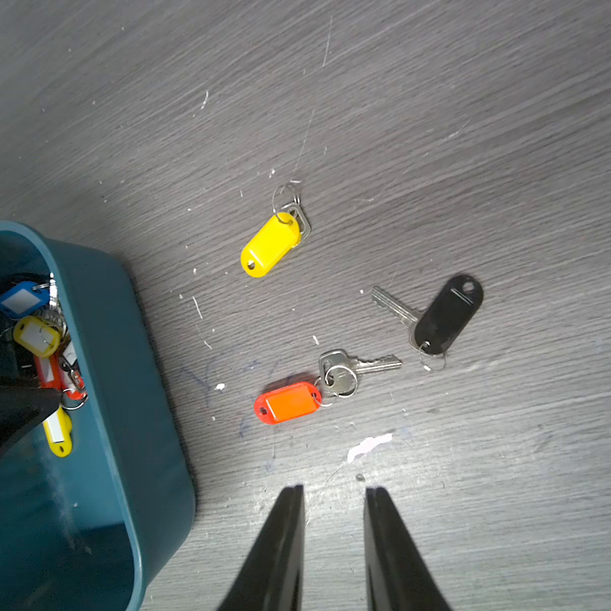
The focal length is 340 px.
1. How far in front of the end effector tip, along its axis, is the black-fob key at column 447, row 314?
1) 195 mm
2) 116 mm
2)
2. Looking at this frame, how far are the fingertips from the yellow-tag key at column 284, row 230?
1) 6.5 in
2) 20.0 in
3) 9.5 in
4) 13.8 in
1)
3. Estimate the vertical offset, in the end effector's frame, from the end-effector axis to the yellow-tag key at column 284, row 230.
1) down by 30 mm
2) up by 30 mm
2)
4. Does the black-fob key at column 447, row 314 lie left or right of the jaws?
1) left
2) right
2)
